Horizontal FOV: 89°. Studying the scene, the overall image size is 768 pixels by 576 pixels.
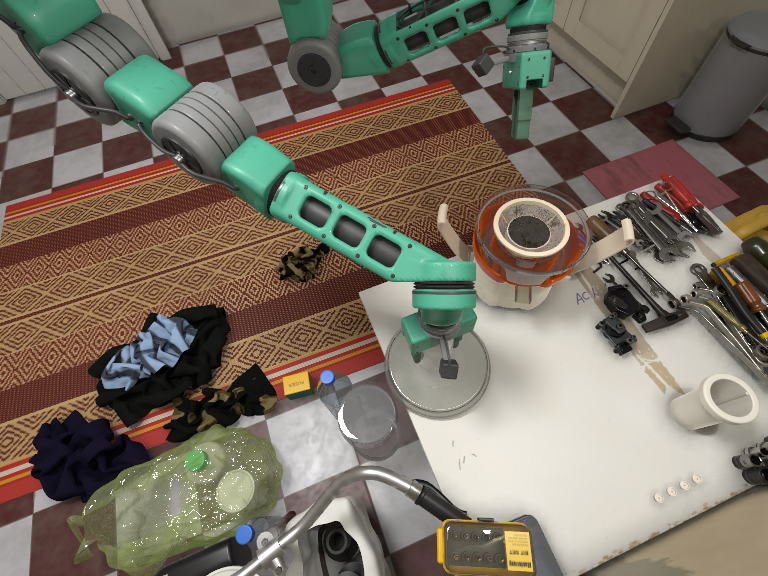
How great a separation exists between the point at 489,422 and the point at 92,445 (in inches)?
41.08

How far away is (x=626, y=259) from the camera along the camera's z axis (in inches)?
33.76

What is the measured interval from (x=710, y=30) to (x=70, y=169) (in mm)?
2628

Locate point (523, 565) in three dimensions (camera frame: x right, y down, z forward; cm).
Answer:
(19.3, 38.3, 54.1)

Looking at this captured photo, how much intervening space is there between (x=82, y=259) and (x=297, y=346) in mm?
930

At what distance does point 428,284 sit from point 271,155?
26.9cm

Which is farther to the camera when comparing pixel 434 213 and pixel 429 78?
pixel 429 78

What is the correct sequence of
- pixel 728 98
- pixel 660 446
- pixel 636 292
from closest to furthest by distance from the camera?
pixel 660 446 < pixel 636 292 < pixel 728 98

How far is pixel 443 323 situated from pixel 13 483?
1333mm

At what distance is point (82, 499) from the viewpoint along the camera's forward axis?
1.05 metres

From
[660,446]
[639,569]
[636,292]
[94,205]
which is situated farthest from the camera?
[94,205]

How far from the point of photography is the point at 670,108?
65.71 inches

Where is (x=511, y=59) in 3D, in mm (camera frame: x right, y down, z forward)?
(209, -375, 643)

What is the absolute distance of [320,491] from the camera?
103.5 centimetres

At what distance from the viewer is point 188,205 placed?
156.5 centimetres

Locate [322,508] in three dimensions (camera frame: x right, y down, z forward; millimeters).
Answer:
(-108, 386, 687)

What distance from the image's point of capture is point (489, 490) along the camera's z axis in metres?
0.66

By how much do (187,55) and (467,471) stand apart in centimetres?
244.0

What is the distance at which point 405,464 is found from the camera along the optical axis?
1.05m

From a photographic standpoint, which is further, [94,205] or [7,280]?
[94,205]

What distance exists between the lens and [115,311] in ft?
4.41

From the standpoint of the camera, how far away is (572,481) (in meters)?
0.66

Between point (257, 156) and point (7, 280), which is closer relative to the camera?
point (257, 156)
